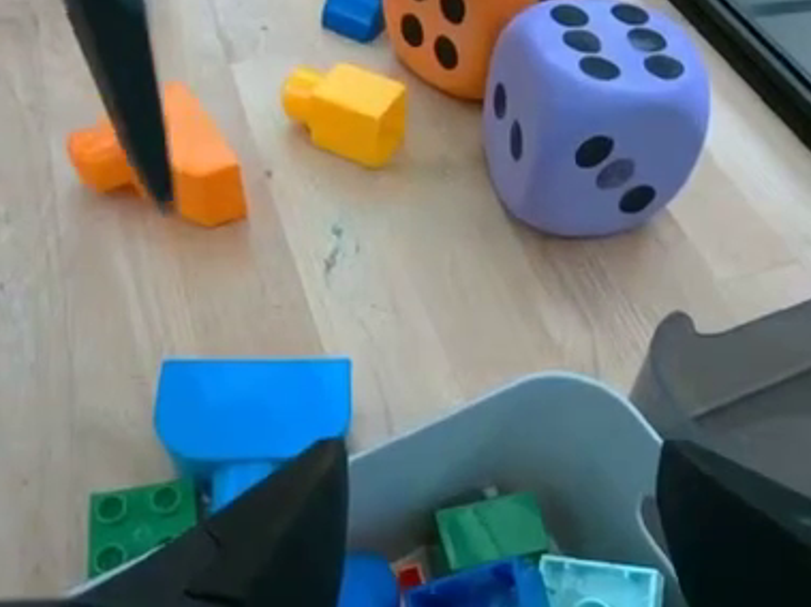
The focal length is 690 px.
Q: Suppose a laser rangefinder on the camera measures both. Which reflection returns sooner, the yellow block at (345, 103) or the green block at (488, 528)?
A: The green block
Q: After a vertical flip (top swapped with bottom), which half of the image would the orange block at (208, 178) be in, right or left?
A: Left
Q: To slide the orange block at (208, 178) away from the green block at (488, 528), which way should I push it, right or left, from the camera's view?
A: Left
Q: After rotating the image 180 degrees, is the green block at (488, 528) on the left or right of the yellow block at (345, 103)?
A: Left
